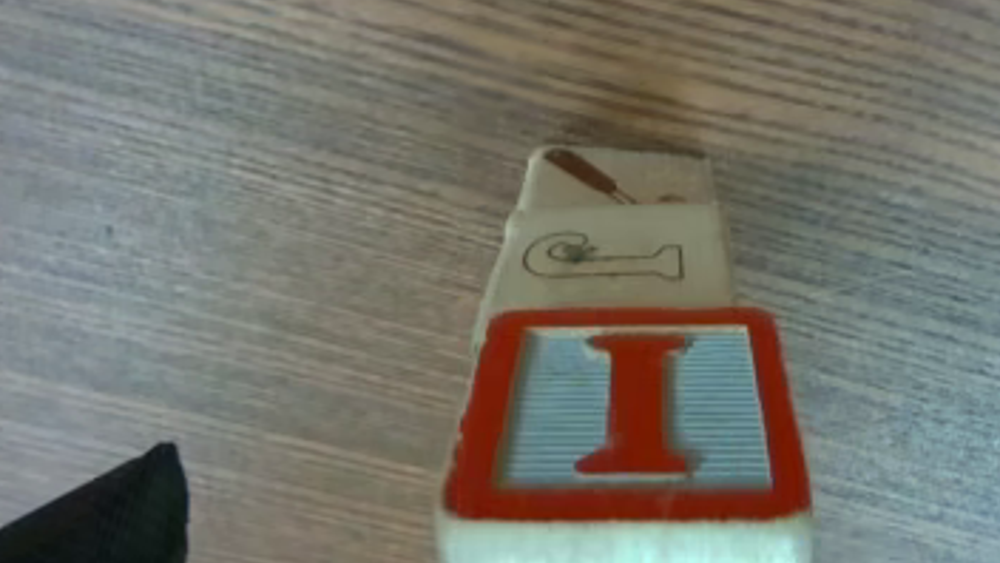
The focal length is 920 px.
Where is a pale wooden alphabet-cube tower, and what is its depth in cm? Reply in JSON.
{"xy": [623, 516], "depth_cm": 7.1}
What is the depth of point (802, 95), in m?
0.150
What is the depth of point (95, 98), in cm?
15.3
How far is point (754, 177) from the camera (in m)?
0.157
